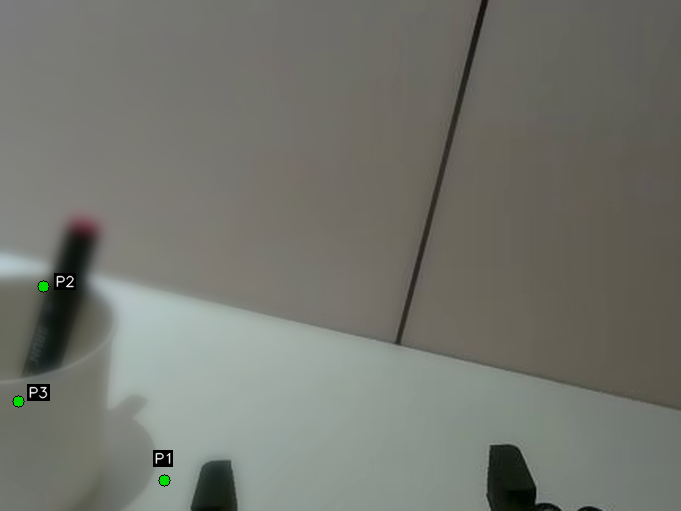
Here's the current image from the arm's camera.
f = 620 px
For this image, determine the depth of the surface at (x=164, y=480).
~36.8 centimeters
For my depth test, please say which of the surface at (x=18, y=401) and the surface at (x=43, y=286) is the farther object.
the surface at (x=43, y=286)
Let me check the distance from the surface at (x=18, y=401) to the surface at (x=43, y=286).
~7.5 centimeters
